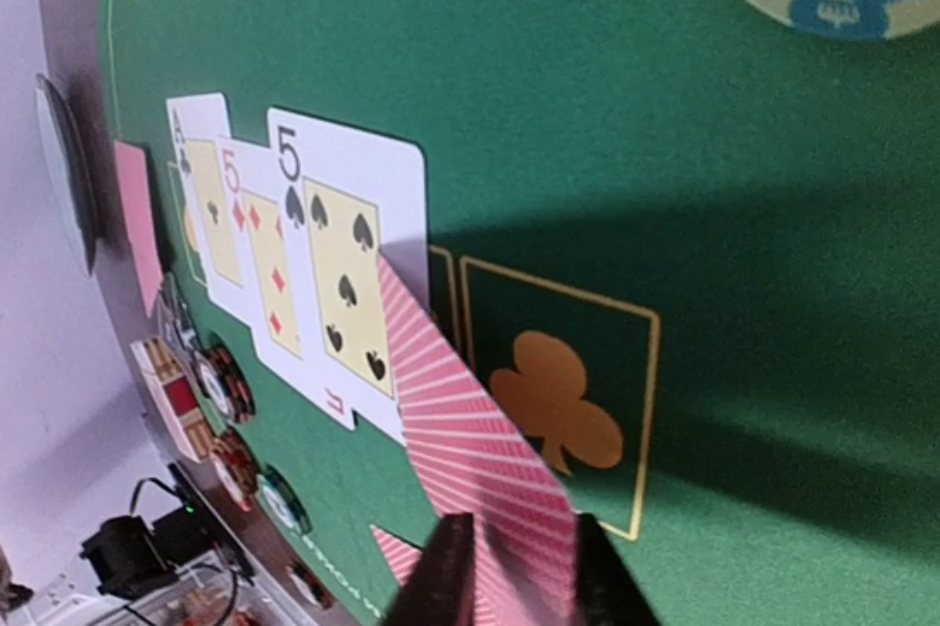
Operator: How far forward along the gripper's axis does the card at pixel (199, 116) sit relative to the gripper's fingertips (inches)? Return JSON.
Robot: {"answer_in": 4.8}
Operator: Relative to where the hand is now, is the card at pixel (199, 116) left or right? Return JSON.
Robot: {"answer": "left"}
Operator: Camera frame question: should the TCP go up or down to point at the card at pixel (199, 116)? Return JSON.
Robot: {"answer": "up"}
